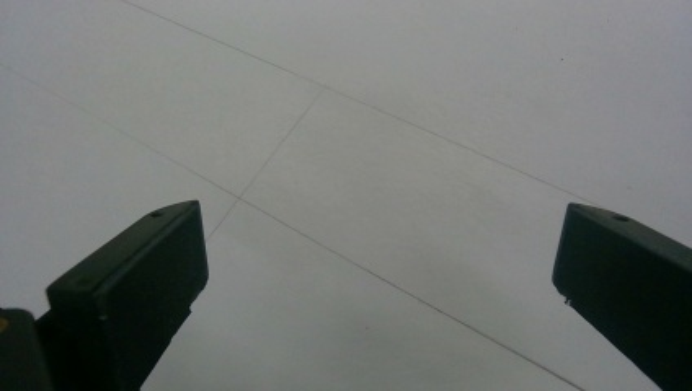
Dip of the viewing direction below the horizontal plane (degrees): 66°
